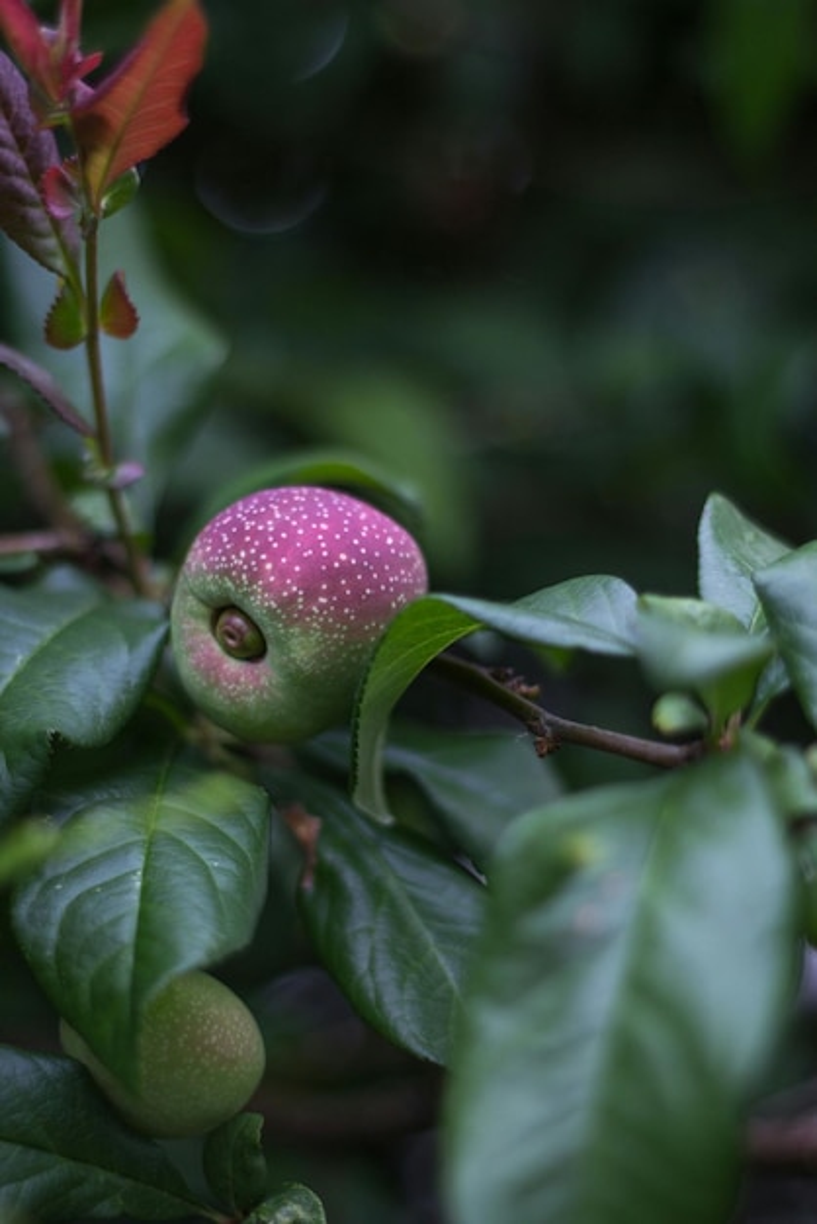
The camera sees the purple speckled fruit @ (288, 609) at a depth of 34cm.
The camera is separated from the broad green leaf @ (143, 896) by 31cm.
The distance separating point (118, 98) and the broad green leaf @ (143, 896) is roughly 12cm.
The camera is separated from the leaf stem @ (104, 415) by 38cm.
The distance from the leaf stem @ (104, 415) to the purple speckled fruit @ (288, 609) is 6cm.
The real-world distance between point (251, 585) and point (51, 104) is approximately 8cm.
